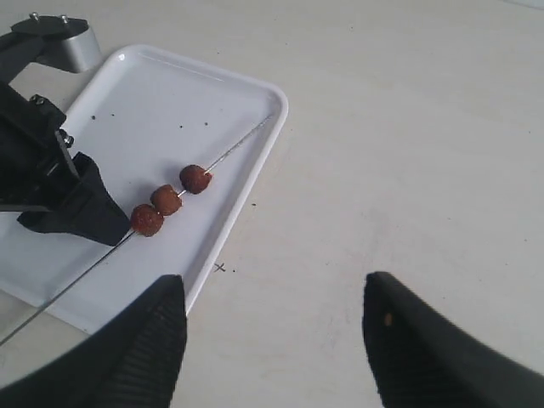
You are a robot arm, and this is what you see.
> Quick one: is the dates under 9 mm wide?
no
> How far does the small dark cross at x=221, y=267 sit from the dates at x=167, y=200? No need to be exact. Tell me briefly.
70 mm
> Which sits closer to the camera, the tray or the dates, in this frame? Tell me briefly.
The dates are nearer the lens.
> distance from camera to the skewer? No need to be exact. Tell me briefly.
383 mm or so.
> Give me the depth of the small dark cross. No need to be exact. Tell me briefly.
It's about 336 mm away.
